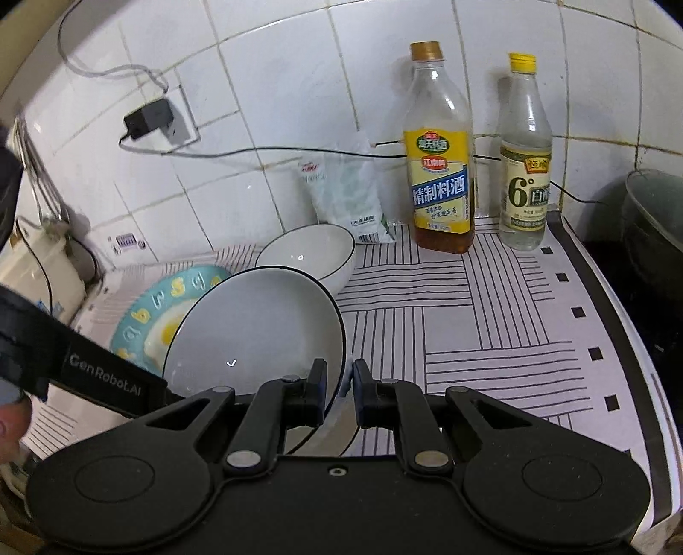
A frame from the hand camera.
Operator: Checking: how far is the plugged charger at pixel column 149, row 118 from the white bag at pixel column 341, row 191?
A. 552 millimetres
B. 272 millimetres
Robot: B
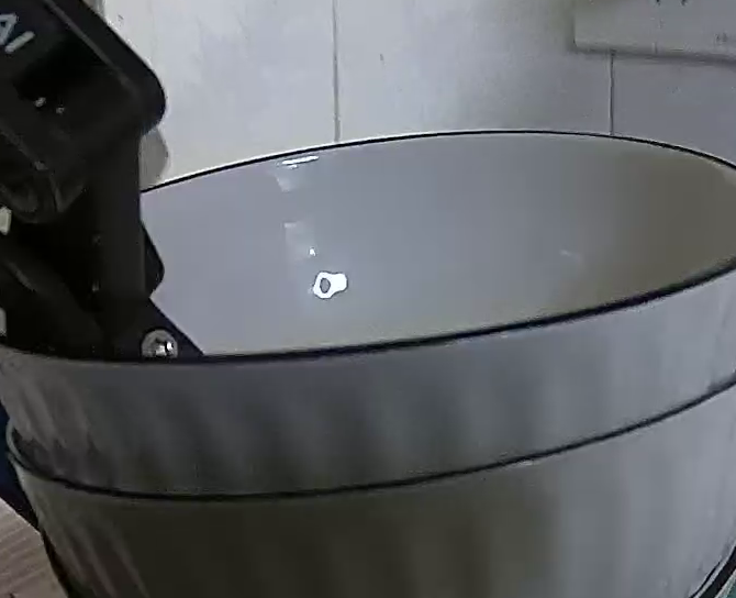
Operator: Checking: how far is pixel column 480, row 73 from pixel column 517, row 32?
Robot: 27 millimetres.
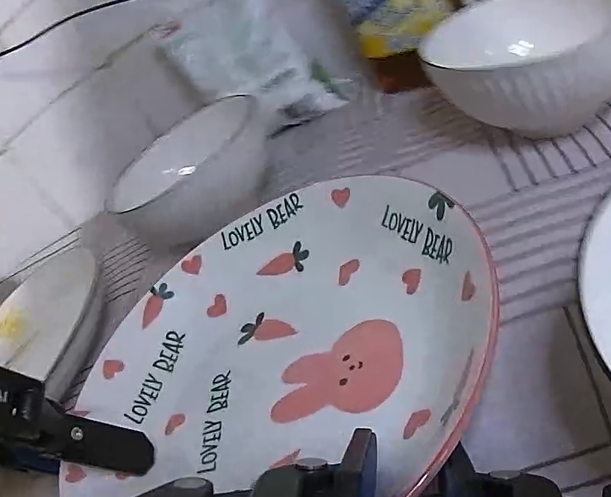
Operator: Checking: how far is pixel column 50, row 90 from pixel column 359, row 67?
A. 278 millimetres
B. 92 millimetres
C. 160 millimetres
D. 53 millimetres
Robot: A
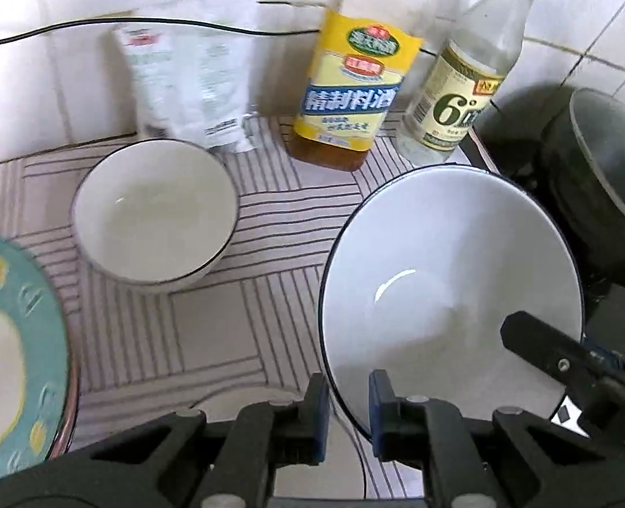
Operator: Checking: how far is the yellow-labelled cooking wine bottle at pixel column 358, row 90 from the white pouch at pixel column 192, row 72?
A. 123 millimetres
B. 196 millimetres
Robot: A
